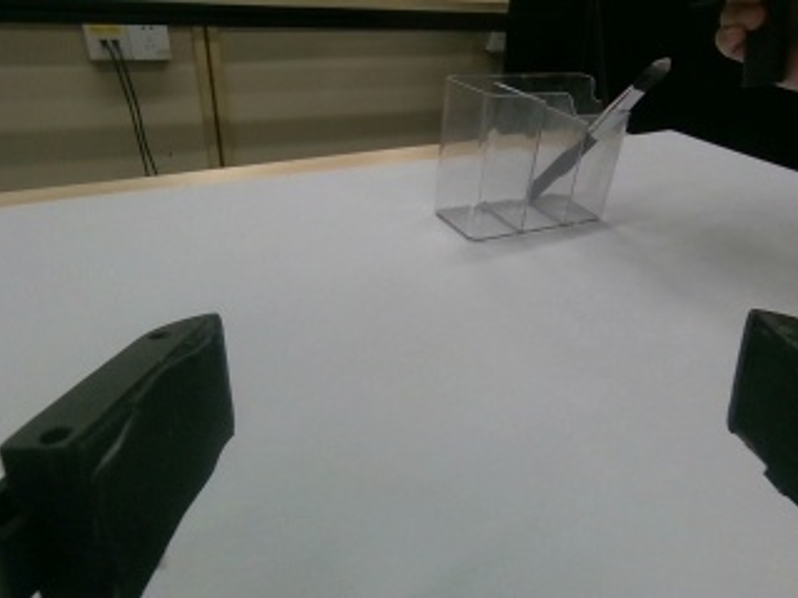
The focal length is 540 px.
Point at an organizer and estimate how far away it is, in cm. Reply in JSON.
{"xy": [517, 120], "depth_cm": 34.4}
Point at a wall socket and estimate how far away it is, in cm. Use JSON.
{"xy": [140, 41], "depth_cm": 125.0}
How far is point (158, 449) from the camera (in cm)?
7.1
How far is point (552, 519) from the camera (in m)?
0.194
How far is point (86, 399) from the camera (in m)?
0.066
